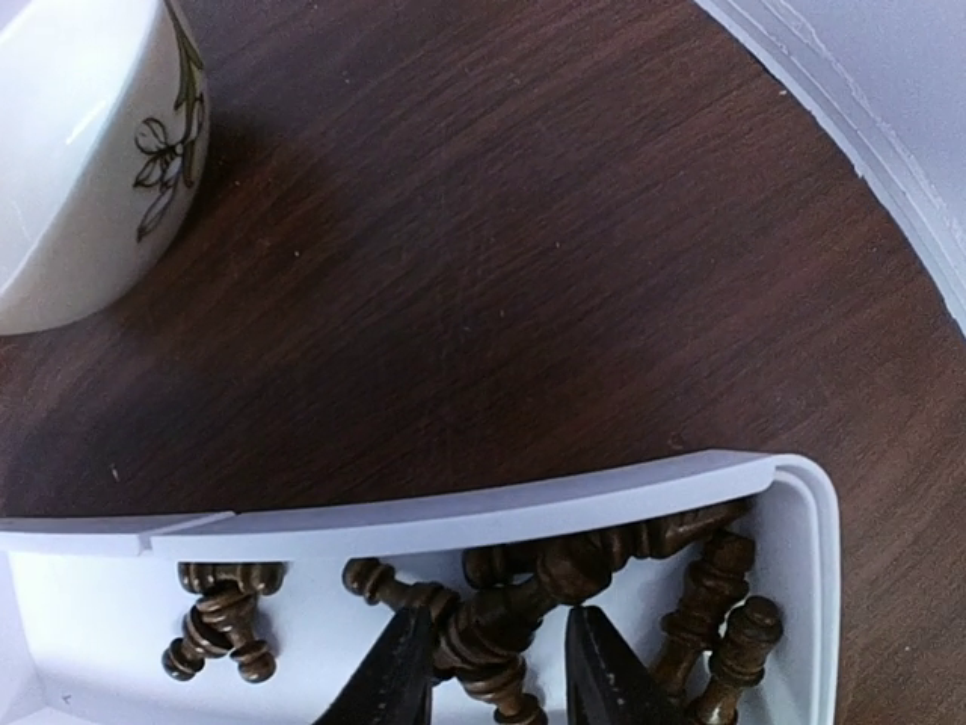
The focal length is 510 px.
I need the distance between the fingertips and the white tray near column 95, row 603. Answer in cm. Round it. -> 14
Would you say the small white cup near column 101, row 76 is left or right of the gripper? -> left
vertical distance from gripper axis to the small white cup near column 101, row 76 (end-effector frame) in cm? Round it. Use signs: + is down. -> -11
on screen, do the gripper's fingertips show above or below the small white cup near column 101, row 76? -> below
